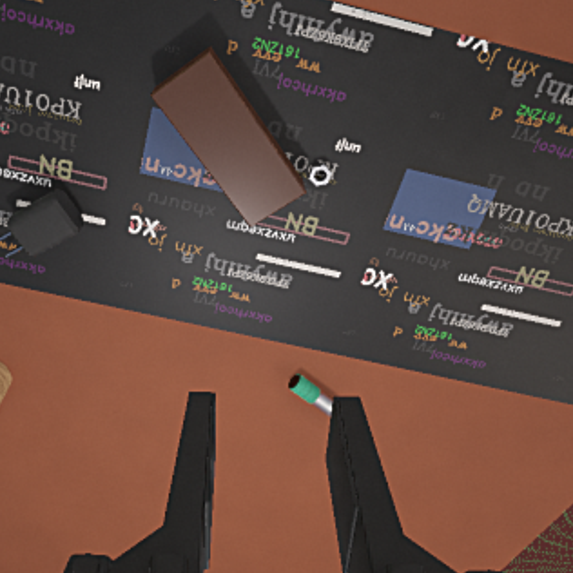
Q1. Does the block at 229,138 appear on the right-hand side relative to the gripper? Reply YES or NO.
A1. NO.

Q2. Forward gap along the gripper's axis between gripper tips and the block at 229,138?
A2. 23.1 centimetres.

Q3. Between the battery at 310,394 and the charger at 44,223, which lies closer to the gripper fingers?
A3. The charger.

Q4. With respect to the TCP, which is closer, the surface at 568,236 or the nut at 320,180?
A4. The nut at 320,180.

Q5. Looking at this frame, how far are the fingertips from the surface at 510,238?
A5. 32.3 centimetres.

